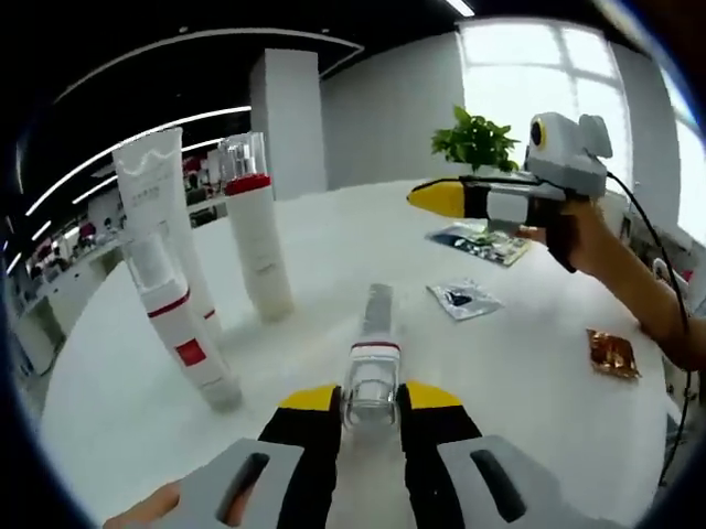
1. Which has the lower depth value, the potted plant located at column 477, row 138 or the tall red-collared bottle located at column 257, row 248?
the tall red-collared bottle
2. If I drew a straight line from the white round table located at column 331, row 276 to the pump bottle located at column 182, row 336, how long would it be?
197 millimetres
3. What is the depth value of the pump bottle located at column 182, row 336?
95 millimetres
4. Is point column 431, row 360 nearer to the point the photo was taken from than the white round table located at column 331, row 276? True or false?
true
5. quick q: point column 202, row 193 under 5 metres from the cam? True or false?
true
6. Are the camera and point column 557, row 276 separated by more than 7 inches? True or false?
true
